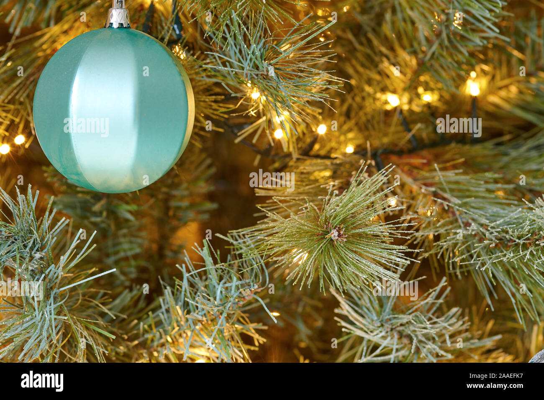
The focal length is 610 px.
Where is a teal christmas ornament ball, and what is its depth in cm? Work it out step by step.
Position in the image: (113, 110)
Endpoints: (106, 191), (123, 8)
Size in pixels = √((123 - 106)² + (191 - 8)²) = 184 px
True size ≈ 9.1 cm
Distance = focal length × true size / size in pixels = 610 × 9.1 / 184 = 30.2 cm
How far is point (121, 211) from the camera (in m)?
0.435
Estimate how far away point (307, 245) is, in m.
0.328
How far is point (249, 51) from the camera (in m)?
0.332
